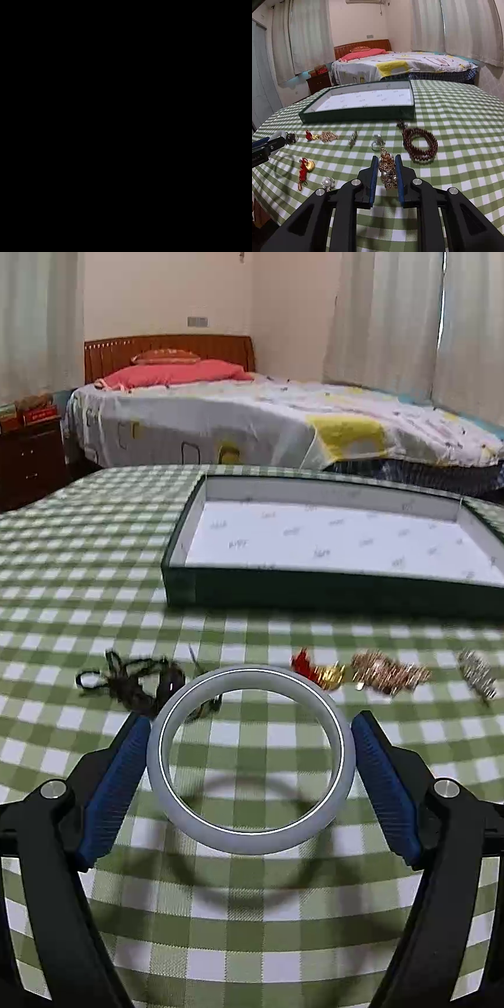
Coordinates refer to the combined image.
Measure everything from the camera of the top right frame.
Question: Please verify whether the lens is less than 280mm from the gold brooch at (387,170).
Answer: Yes.

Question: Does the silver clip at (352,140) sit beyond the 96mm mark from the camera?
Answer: Yes.

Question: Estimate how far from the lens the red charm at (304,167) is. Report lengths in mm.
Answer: Close to 170mm.

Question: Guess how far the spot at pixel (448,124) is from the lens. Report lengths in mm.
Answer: About 217mm from the camera.

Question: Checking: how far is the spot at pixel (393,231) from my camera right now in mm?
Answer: I'd estimate 89mm.

